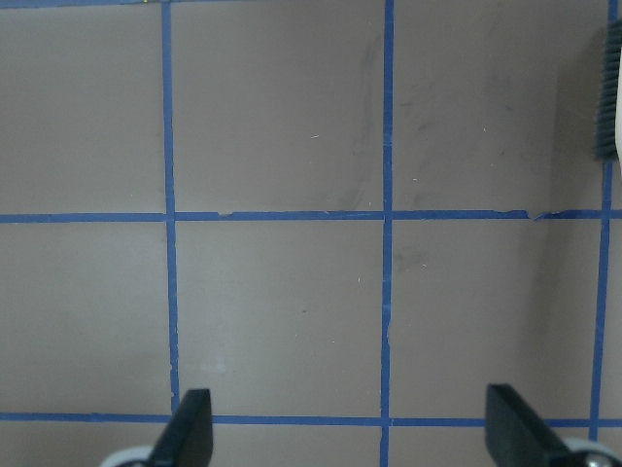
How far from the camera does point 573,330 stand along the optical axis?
503 millimetres

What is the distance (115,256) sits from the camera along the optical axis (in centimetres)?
51.7

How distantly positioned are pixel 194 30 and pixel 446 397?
497mm

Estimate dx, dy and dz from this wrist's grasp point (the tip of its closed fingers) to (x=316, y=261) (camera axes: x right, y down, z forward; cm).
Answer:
(-0.8, -2.8, 34.8)

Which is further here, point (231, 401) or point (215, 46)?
point (231, 401)

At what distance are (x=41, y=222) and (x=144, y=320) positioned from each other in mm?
163

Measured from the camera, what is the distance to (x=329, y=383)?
52.0 centimetres

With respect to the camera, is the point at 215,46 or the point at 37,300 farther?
the point at 37,300

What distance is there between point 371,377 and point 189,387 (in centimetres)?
21.3

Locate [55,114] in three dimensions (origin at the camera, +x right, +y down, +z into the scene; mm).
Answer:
(-288, -136, 506)

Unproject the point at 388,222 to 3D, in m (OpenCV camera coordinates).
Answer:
(0.084, -0.014, 0.501)

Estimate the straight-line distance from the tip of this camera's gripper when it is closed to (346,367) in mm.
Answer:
370

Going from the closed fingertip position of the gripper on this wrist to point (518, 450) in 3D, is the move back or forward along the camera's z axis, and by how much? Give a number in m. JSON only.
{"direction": "back", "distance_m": 0.038}

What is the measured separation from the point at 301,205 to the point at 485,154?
0.208 m

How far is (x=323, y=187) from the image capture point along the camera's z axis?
0.501 meters

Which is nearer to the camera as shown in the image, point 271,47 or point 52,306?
point 271,47

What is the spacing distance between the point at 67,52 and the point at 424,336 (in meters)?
0.510

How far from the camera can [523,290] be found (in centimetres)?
50.2

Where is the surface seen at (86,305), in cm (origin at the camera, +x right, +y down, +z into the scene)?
(-26.2, 8.1, 52.3)

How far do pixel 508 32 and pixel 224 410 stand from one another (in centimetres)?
52.6

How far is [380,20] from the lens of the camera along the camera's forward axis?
48.3 centimetres

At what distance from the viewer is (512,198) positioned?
19.43 inches

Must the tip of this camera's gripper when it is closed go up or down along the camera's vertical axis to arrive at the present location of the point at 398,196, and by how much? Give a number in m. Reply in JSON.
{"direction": "up", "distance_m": 0.101}

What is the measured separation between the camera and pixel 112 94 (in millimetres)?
501

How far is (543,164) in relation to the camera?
0.489 metres
